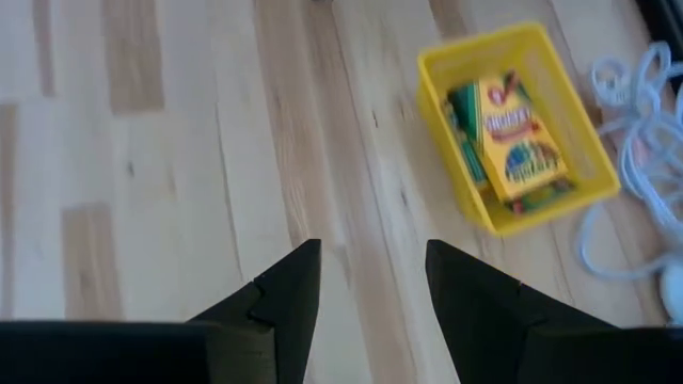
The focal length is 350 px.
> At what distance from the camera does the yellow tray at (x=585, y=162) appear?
About 10.9 inches.
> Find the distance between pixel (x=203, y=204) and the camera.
About 11.4 inches.
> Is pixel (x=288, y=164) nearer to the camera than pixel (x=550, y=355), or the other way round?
Pixel (x=550, y=355).
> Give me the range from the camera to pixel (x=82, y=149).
About 11.4 inches.
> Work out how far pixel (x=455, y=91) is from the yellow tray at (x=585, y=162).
About 4.8 inches.
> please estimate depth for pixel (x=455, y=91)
About 10.9 inches.
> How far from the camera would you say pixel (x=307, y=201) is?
About 11.7 inches.
